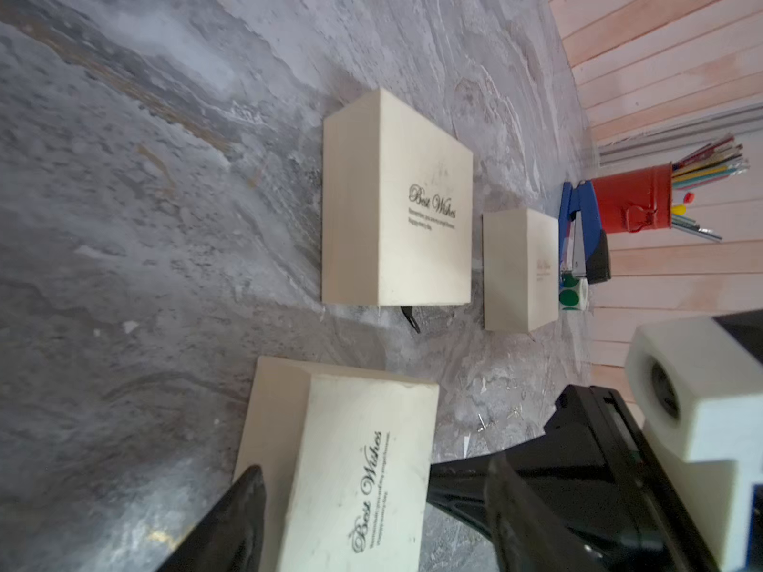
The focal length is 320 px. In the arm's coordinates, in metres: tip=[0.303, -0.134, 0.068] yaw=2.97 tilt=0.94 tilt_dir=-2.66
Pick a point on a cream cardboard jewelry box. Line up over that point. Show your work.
Cream cardboard jewelry box: pixel (338, 425)
Going straight down, the gripper lands at: (342, 458)
Offset right in the image: about -0.002 m
Offset up in the image: about 0.011 m
Image right, in the arm's axes = (cos(yaw), sin(yaw)) = (cos(2.97), sin(2.97)) = (-0.985, 0.171)
Image up, in the arm's axes = (-sin(yaw), cos(yaw)) = (-0.171, -0.985)
Move = offset right * image right + offset up * image up = -0.002 * (-0.985, 0.171) + 0.011 * (-0.171, -0.985) = (0.000, -0.011) m
Target = tip + move = (0.303, -0.134) + (0.000, -0.011) = (0.303, -0.145) m
Length of the move = sqrt(0.000^2 + (-0.011)^2) = 0.011 m
Lined up to begin with (within 0.02 m)? 0.011 < 0.02, so yes
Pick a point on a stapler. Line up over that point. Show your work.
Stapler: pixel (582, 243)
Going straight down, the gripper lands at: (342, 458)
Offset right in the image: about 0.410 m
Offset up in the image: about 0.123 m
Image right, in the arm's axes = (cos(yaw), sin(yaw)) = (cos(2.97), sin(2.97)) = (-0.985, 0.171)
Image up, in the arm's axes = (-sin(yaw), cos(yaw)) = (-0.171, -0.985)
Move = offset right * image right + offset up * image up = 0.410 * (-0.985, 0.171) + 0.123 * (-0.171, -0.985) = (-0.425, -0.051) m
Target = tip + move = (0.303, -0.134) + (-0.425, -0.051) = (-0.122, -0.185) m
Length of the move = sqrt((-0.425)^2 + (-0.051)^2) = 0.428 m
Lined up to begin with (within 0.02 m)? 0.428 >= 0.02, so no
